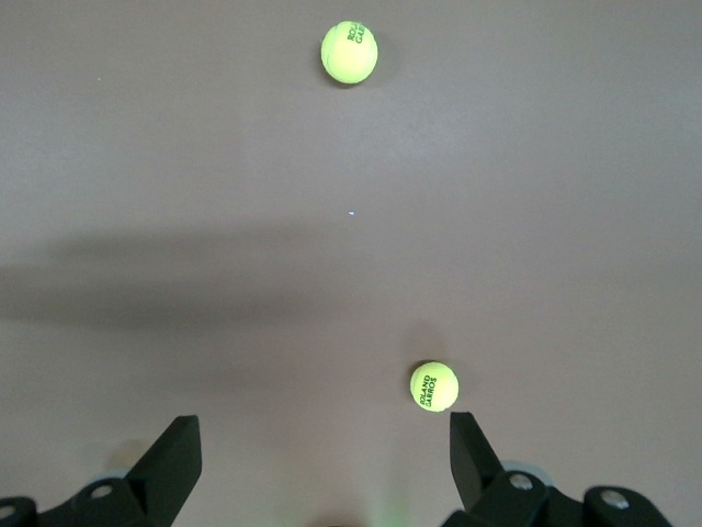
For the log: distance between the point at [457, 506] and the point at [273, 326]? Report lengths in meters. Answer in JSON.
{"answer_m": 0.438}
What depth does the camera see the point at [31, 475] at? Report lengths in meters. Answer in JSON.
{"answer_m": 0.653}
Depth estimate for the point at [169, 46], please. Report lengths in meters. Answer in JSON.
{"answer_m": 0.536}
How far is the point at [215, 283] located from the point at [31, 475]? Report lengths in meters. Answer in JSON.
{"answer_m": 0.429}
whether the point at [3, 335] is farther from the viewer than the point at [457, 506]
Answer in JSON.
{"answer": false}
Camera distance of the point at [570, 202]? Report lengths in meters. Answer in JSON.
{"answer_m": 0.604}
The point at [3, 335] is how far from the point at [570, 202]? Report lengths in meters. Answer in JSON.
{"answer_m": 0.835}
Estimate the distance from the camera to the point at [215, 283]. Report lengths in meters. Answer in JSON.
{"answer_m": 0.604}
